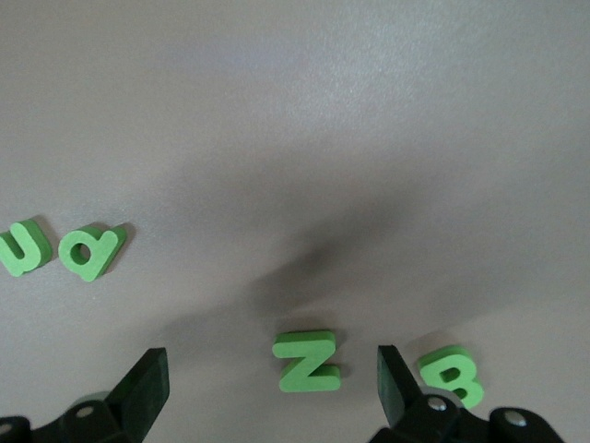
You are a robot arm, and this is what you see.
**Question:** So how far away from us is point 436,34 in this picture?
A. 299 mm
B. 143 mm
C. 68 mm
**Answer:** B

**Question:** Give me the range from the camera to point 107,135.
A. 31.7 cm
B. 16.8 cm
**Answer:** B

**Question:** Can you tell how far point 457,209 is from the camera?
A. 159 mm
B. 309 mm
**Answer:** A

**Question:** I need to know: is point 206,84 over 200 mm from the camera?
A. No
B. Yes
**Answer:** A

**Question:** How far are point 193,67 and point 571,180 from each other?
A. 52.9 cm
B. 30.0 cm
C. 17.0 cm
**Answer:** C

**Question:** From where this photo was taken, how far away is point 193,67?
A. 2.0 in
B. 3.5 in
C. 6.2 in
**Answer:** C

